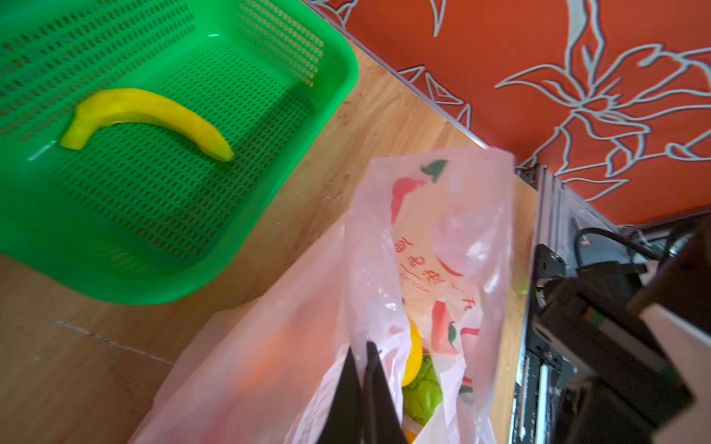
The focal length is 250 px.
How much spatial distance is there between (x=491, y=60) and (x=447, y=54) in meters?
0.088

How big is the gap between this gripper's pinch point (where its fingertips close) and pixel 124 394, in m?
0.266

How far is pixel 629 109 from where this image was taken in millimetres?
455

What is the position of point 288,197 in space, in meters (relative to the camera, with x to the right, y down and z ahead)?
(-0.097, -0.024, 0.343)

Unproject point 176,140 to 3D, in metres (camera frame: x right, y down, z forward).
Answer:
(-0.227, -0.087, 0.309)

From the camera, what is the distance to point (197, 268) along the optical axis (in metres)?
0.197

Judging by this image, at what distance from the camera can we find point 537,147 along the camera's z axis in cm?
57.9

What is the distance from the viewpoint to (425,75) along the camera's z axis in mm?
575

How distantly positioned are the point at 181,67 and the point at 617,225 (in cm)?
96.9

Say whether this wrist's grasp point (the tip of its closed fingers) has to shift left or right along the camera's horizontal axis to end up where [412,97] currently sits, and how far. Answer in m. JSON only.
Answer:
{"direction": "right", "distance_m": 0.110}

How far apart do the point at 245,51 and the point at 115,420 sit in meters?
0.446

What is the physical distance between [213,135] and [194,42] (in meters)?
0.168

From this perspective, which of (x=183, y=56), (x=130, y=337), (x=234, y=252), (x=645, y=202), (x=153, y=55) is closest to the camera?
(x=234, y=252)

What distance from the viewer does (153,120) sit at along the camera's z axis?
0.954ft

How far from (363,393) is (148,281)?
0.635 ft

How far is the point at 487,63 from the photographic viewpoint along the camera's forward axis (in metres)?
0.504

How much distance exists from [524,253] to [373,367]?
0.506 m

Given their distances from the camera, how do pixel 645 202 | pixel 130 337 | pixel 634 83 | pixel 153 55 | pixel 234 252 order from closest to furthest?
pixel 234 252, pixel 130 337, pixel 153 55, pixel 634 83, pixel 645 202

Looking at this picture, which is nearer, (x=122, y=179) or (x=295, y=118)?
(x=122, y=179)

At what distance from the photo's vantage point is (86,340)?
0.226 metres

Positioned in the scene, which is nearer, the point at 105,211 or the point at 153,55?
the point at 105,211

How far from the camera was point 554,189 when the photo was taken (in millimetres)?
588

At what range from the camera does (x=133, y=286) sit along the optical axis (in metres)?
0.178

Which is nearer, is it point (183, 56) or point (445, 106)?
point (183, 56)

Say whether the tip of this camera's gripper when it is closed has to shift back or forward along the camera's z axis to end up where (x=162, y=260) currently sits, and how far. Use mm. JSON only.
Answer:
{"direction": "forward", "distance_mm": 168}

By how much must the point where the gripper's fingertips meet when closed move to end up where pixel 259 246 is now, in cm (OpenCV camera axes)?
(-12.2, -1.4, 21.2)

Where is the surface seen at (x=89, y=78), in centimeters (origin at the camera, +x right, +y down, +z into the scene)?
(-29.1, -13.8, 26.8)
